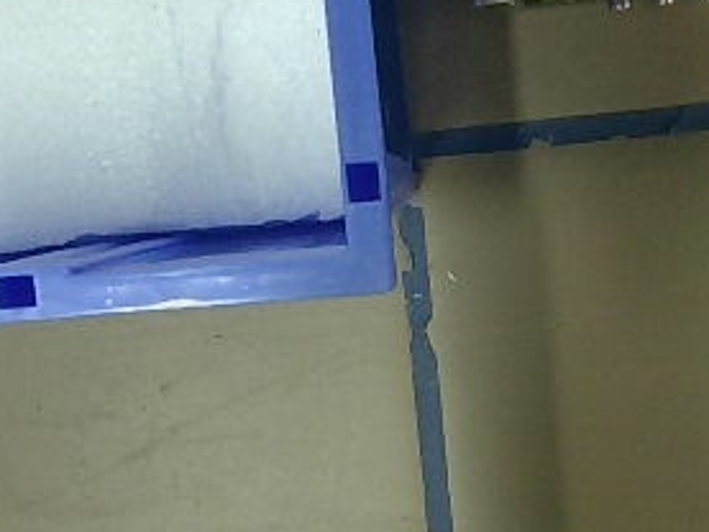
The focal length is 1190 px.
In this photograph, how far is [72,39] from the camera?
425 mm

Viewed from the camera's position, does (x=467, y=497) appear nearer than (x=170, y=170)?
No

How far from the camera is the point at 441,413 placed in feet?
1.500

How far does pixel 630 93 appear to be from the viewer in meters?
0.442

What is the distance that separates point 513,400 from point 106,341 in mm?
159

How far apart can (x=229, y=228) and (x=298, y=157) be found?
3.6 centimetres

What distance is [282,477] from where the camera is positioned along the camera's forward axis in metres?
0.465

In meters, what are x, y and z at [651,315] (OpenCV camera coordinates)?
(0.113, 0.019, 0.447)

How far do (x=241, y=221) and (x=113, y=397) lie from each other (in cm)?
9.7

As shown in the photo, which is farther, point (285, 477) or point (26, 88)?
point (285, 477)

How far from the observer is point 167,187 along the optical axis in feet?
1.397

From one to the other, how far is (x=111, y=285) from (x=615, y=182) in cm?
20.7

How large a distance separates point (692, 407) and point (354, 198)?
0.658 feet

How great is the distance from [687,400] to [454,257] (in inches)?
4.16

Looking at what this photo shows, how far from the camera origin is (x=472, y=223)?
451 millimetres

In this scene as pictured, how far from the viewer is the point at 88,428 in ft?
1.543

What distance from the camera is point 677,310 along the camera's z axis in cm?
44.6

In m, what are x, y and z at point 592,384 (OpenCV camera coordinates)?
(0.092, 0.046, 0.451)

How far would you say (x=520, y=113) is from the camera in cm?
44.6

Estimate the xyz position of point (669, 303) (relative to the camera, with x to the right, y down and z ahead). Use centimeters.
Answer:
(12.0, 1.4, 44.6)
